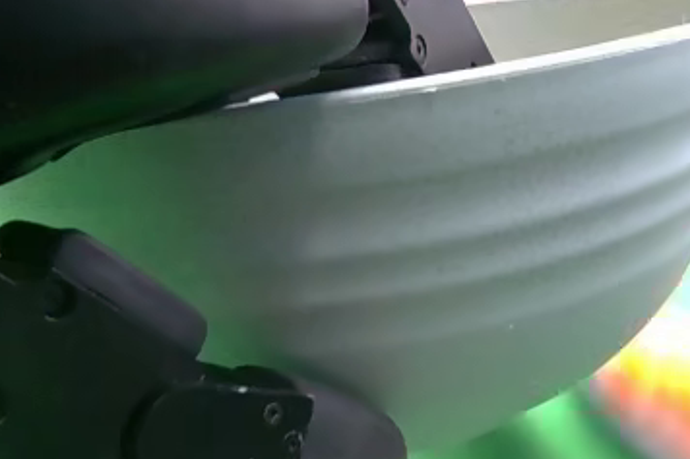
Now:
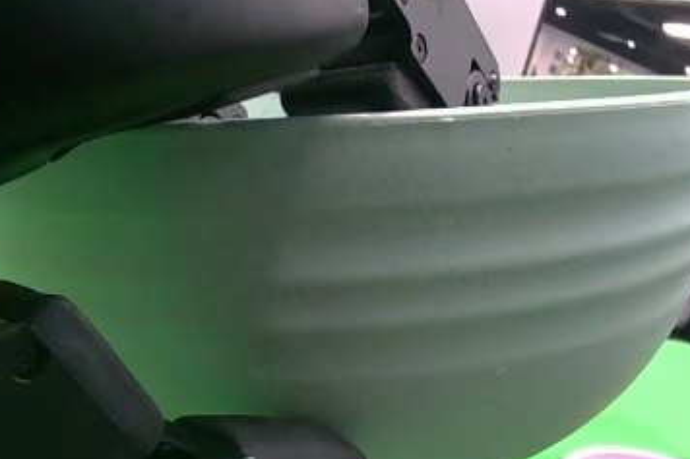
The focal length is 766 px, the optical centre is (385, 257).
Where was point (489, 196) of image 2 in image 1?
moved
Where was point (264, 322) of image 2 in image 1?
moved
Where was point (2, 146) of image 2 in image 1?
on the gripper
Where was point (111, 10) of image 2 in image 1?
on the gripper
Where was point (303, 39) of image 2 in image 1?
on the gripper
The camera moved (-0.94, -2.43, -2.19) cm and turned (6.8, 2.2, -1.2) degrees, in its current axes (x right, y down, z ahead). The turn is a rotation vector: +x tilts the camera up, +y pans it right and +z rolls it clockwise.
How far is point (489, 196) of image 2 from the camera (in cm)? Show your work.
In image 1: it moved, so can't triangulate
Estimated depth: about 9.4 cm
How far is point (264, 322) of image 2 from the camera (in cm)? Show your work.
In image 1: it moved, so can't triangulate
Estimated depth: about 9.9 cm
